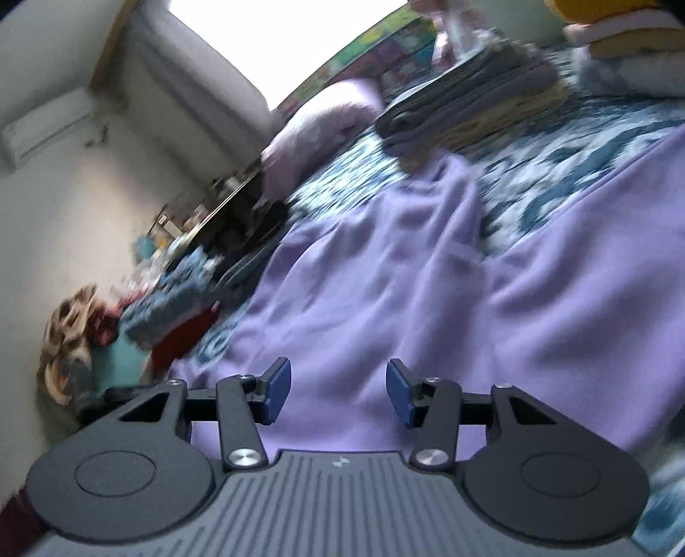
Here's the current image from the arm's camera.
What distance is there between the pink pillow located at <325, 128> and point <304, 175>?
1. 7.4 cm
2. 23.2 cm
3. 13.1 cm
2
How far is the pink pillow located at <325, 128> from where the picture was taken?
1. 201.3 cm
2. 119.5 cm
2
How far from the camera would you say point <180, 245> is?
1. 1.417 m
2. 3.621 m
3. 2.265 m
1
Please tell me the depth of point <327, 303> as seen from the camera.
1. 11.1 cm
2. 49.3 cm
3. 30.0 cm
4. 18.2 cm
3
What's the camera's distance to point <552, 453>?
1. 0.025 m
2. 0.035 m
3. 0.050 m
3
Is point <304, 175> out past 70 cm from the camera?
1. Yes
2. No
1
